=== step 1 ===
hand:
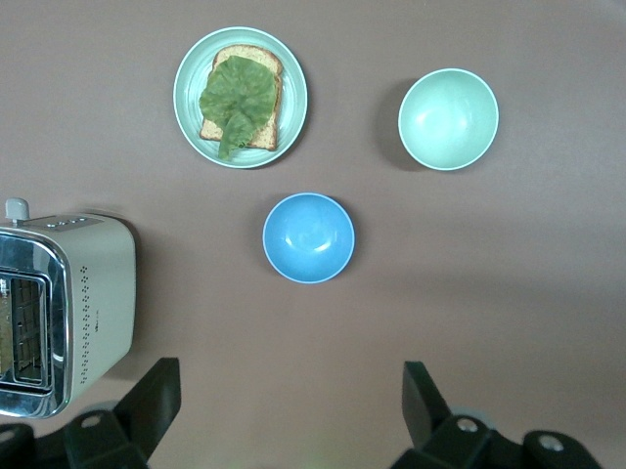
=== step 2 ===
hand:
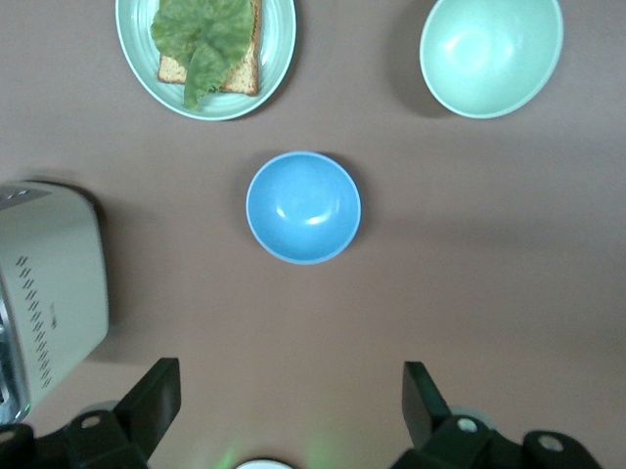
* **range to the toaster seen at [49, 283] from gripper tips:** 394 millimeters
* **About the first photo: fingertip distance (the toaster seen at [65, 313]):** 426 millimeters
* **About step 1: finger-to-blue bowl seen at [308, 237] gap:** 444 millimeters
